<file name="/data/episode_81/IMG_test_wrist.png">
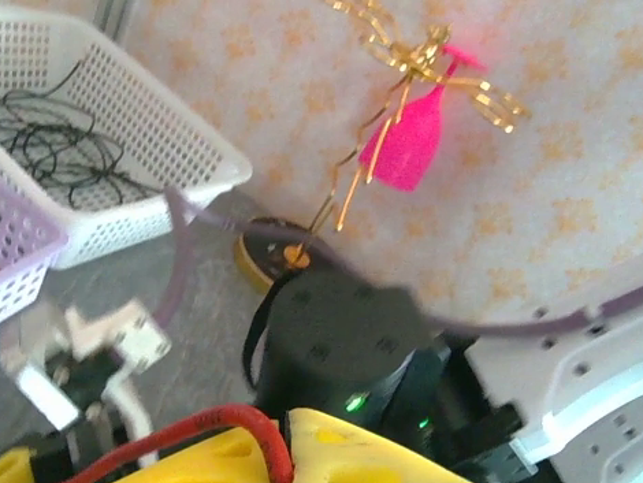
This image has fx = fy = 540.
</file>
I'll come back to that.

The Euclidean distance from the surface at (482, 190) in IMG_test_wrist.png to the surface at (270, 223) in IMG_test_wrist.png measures 28.0 cm.
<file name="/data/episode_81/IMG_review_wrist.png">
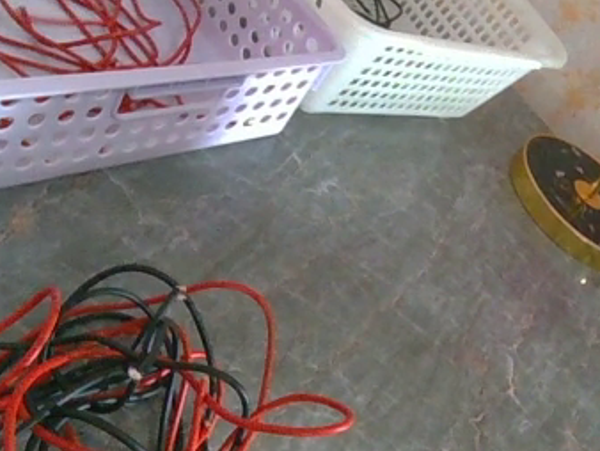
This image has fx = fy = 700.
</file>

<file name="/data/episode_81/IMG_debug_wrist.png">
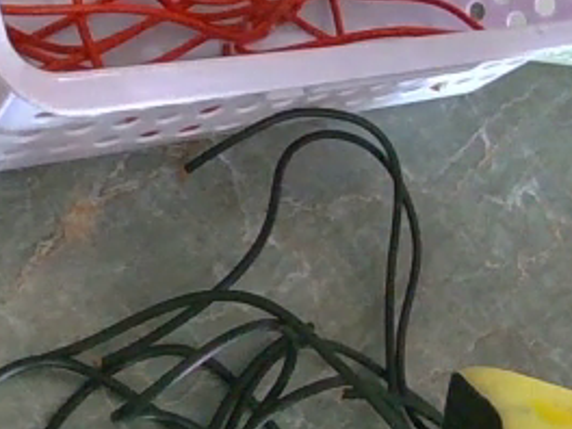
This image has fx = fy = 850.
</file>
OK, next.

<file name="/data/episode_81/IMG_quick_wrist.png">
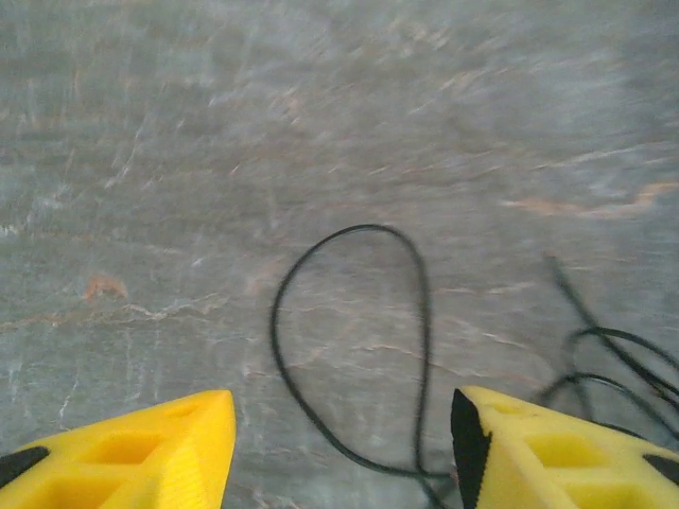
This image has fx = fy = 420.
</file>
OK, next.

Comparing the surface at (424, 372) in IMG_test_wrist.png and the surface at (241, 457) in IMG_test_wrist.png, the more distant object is the surface at (424, 372) in IMG_test_wrist.png.
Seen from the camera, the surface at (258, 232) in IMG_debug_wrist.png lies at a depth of 28.0 cm.
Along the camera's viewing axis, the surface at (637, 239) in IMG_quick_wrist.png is 24.9 cm out.
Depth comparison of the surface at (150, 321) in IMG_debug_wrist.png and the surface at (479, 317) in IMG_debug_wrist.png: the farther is the surface at (479, 317) in IMG_debug_wrist.png.
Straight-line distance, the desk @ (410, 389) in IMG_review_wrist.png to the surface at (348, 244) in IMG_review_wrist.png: 11.0 cm.
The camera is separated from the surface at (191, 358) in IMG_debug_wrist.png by 25.8 cm.
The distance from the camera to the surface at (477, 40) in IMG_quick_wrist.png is 27.5 cm.
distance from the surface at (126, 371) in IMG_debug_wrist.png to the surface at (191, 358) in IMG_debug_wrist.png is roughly 2.1 cm
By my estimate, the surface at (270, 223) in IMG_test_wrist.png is 73.5 cm from the camera.
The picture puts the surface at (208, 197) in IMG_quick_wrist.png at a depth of 21.9 cm.
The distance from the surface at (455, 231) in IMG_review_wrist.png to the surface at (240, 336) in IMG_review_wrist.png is 22.2 cm.
